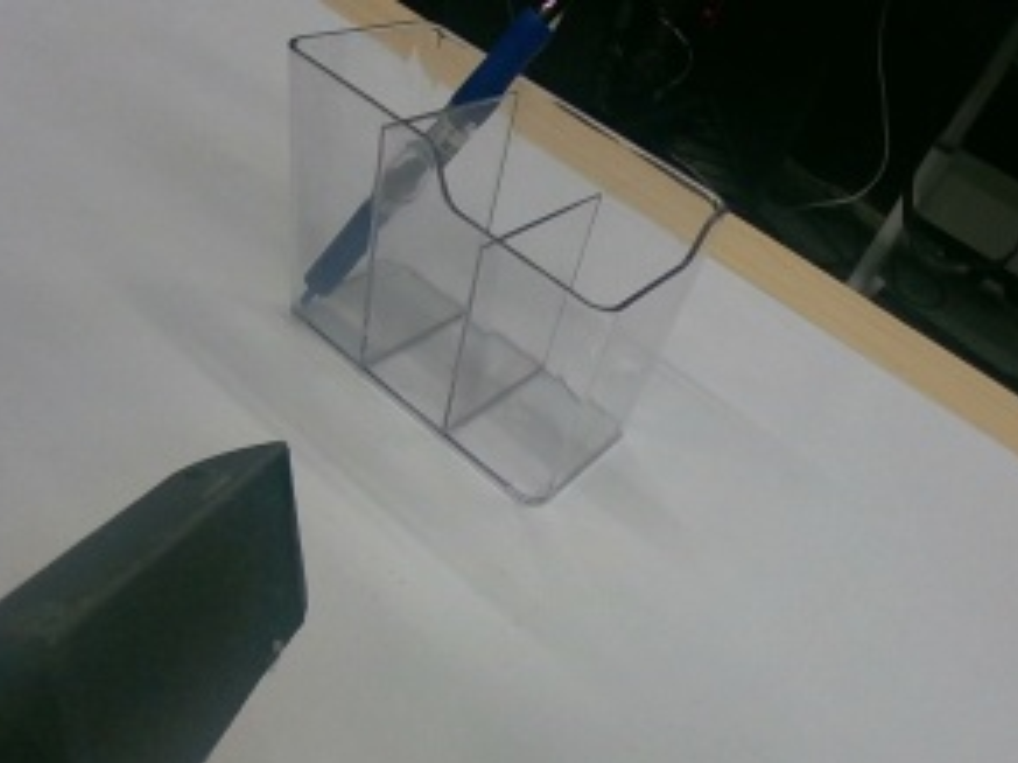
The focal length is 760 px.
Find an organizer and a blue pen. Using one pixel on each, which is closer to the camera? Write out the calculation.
Organizer: at (502, 306), depth ≈ 21.5 cm
Blue pen: at (533, 36), depth ≈ 24.2 cm
Depths: 21.5 < 24.2
Closer to the camera: organizer
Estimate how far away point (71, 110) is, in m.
0.331
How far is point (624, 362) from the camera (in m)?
0.232
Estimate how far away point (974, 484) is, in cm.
33.1
